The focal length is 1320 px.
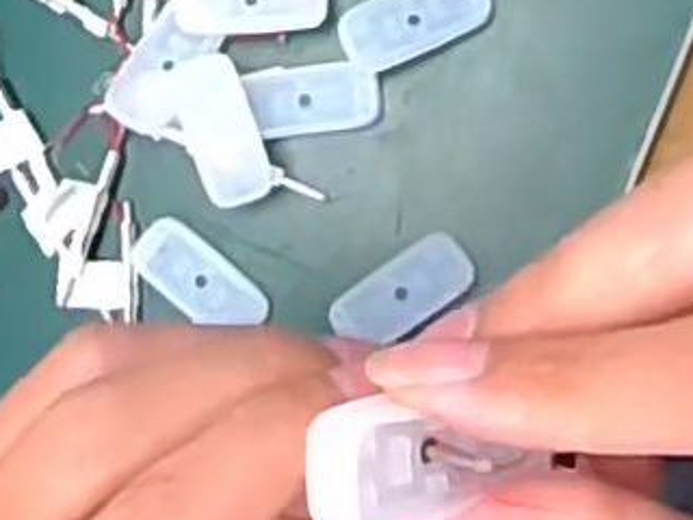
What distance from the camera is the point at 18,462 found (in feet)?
0.658

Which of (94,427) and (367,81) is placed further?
(367,81)

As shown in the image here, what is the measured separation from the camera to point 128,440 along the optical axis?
0.644ft

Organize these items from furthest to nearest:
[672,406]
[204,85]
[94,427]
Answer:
1. [204,85]
2. [94,427]
3. [672,406]

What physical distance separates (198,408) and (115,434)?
13mm

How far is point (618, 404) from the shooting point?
17.1 cm

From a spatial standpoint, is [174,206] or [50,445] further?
[174,206]

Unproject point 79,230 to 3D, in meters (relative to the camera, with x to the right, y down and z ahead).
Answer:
(-0.081, -0.009, 0.401)

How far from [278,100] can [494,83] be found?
0.211ft

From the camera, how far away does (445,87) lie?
0.388 m

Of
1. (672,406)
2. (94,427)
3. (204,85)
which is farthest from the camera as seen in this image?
(204,85)

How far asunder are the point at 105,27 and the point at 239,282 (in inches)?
3.48

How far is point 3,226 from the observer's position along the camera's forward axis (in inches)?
16.31

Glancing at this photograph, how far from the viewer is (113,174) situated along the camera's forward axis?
40.1cm

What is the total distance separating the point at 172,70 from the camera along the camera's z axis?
15.26 inches

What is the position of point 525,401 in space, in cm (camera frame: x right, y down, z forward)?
(2.4, 1.9, 17.6)

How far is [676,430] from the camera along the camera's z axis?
0.168 metres

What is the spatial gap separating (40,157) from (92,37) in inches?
1.57

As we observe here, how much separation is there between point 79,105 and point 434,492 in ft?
0.815

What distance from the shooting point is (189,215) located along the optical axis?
15.56 inches

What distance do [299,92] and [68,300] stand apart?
3.73 inches

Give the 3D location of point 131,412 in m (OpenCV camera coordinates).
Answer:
(-0.032, 0.023, 0.199)

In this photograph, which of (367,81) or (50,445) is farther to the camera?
(367,81)
